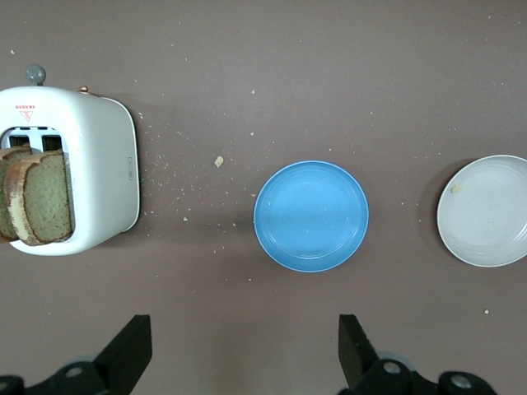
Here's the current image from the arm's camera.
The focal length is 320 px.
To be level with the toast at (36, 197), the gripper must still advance 0.202 m.
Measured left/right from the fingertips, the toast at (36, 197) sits 0.252 m to the left.
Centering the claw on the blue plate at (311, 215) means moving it 0.091 m to the right and 0.001 m up.
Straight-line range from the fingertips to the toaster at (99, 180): 0.353 m.
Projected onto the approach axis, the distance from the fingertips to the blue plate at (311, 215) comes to 0.409 m.
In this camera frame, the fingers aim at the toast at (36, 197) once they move up.
